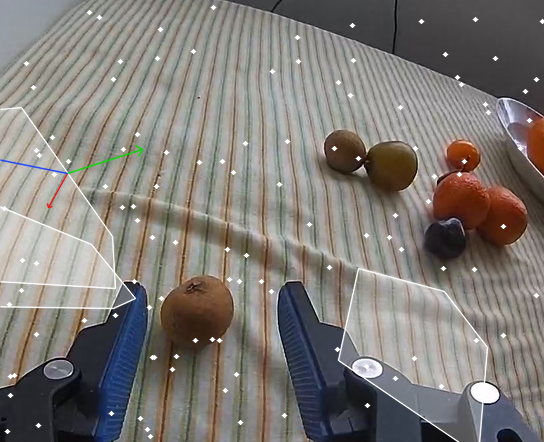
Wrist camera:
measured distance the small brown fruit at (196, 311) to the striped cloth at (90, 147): 11.7 centimeters.
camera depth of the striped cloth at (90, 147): 19.7 centimeters.
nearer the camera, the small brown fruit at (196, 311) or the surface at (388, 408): The surface at (388, 408).
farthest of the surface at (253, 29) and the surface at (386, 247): The surface at (253, 29).
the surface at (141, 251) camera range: 16.7 centimeters.
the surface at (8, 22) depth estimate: 20.5 centimeters.
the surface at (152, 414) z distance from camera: 12.7 centimeters.
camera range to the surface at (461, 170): 29.9 centimeters.
